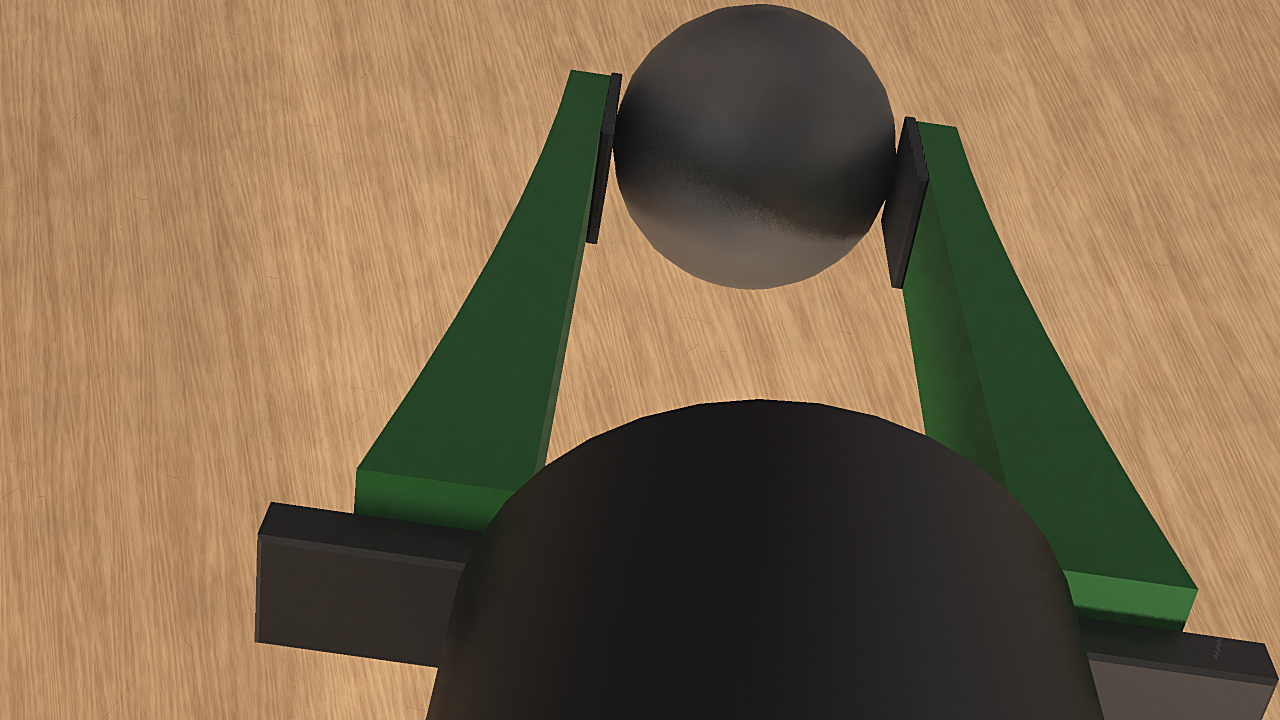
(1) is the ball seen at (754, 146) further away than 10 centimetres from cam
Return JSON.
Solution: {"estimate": true}
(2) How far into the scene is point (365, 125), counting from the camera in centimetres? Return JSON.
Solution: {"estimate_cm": 157.7}
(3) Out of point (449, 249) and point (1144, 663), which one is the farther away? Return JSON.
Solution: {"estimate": "point (449, 249)"}
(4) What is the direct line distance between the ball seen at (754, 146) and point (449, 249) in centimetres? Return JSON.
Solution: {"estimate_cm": 128.3}
